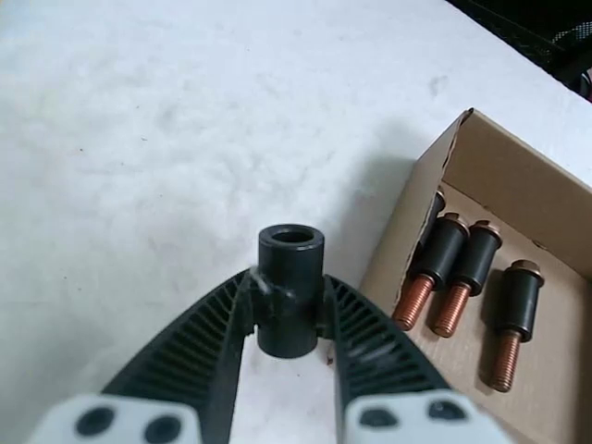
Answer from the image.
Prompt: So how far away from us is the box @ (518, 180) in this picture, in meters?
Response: 0.230 m.

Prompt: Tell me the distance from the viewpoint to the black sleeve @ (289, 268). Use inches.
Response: 4.8 in.

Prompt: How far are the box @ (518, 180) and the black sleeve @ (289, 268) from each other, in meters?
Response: 0.167 m.

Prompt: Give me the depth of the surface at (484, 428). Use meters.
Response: 0.073 m.

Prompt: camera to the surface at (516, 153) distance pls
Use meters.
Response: 0.219 m.

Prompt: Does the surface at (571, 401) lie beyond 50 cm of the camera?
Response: No.

